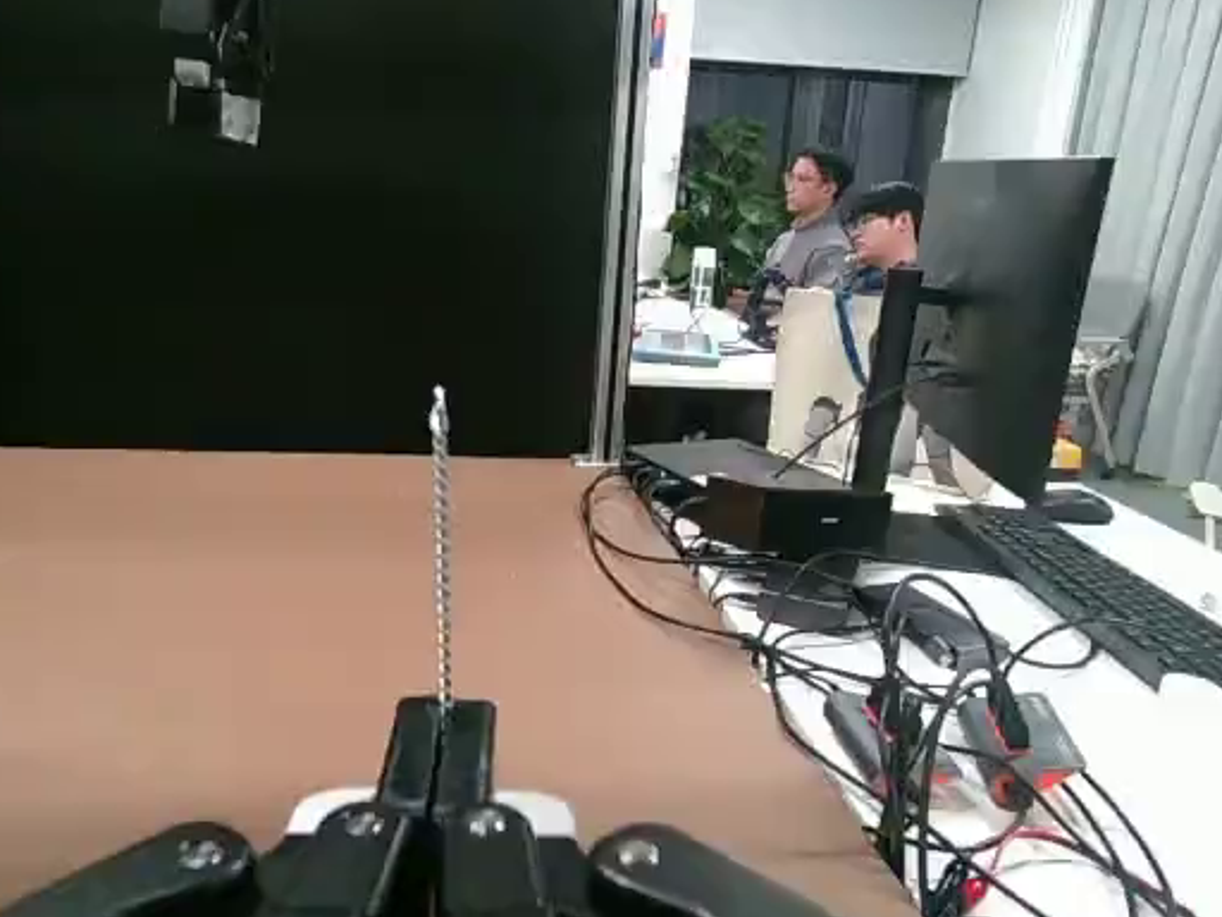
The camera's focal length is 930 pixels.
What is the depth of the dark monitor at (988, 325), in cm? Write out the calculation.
True size ≈ 30.9 cm
Opposite edges: (961, 452), (1024, 160)
Size in the image = √((1024 - 961)² + (452 - 160)²) = 299 px
Distance = focal length · true size / size in the image = 930 · 30.9 / 299 = 96.1 cm
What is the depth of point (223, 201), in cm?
122.9
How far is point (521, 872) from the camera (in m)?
0.099
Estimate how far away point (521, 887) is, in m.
0.095
